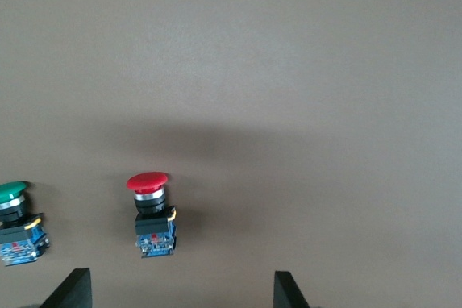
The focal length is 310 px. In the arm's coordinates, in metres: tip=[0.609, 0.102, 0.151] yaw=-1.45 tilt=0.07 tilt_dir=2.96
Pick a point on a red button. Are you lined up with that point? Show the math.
Red button: pixel (145, 183)
Where the gripper would land: (196, 196)
Error right in the image ≈ -0.046 m
Error up in the image ≈ 0.021 m
Image right, in the arm's axes = (cos(yaw), sin(yaw)) = (cos(-1.45), sin(-1.45)) = (0.121, -0.993)
Image up, in the arm's axes = (-sin(yaw), cos(yaw)) = (0.993, 0.121)
Move = error right × image right + error up × image up = -0.046 × (0.121, -0.993) + 0.021 × (0.993, 0.121) = (0.015, 0.048) m
Target = tip + move = (0.609, 0.102) + (0.015, 0.048) = (0.624, 0.150) m
Distance to move = √(0.015² + 0.048²) = 0.050 m
Lined up (within 0.02 m)? 0.050 ≥ 0.02, so no
